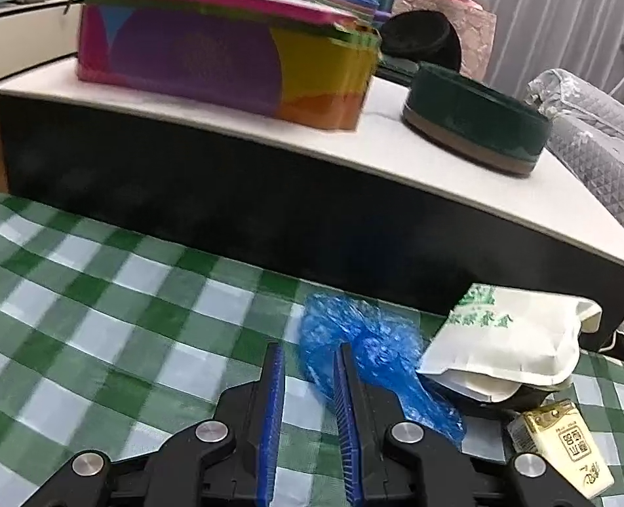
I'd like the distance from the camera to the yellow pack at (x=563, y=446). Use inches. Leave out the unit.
7.3

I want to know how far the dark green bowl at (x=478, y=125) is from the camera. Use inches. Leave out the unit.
11.7

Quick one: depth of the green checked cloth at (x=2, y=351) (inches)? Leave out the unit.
7.0

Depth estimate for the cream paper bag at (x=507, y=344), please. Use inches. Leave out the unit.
8.1

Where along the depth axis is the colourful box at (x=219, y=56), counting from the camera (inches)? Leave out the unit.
9.8

